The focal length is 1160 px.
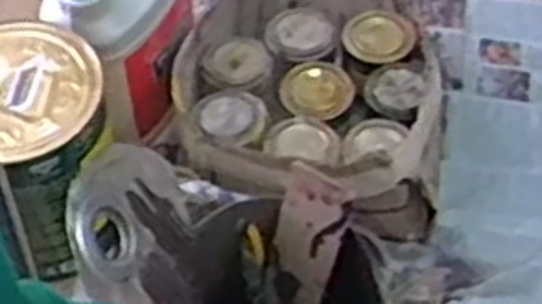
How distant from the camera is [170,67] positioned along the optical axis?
3.770 ft

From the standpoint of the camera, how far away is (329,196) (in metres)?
0.912

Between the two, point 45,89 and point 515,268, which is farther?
point 515,268

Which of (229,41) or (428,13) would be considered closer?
(229,41)

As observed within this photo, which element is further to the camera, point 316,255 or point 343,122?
point 343,122

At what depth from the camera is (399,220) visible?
1144 millimetres

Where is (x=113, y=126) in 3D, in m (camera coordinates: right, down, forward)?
(-0.153, -0.025, 1.120)

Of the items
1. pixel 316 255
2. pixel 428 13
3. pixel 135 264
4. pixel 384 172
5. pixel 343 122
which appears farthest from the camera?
pixel 428 13

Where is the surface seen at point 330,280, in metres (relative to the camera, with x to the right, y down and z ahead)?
(0.049, 0.106, 0.962)

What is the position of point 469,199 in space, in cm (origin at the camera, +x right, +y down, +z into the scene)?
(20.0, 4.8, 119.5)

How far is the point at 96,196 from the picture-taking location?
2.708ft

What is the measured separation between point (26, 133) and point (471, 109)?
0.508 meters

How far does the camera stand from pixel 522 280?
1.136 meters

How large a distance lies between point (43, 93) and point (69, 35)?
0.068 m

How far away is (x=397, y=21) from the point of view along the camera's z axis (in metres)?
1.238

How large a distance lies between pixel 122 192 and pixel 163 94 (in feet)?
1.009

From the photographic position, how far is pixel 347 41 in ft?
4.064

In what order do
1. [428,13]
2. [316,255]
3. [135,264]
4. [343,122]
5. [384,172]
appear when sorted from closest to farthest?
[135,264] < [316,255] < [384,172] < [343,122] < [428,13]

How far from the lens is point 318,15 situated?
50.98 inches

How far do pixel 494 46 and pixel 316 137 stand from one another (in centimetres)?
29.8

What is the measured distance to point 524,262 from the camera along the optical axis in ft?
3.777

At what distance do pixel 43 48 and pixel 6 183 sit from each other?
13.7cm

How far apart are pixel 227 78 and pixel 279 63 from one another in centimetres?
6.0
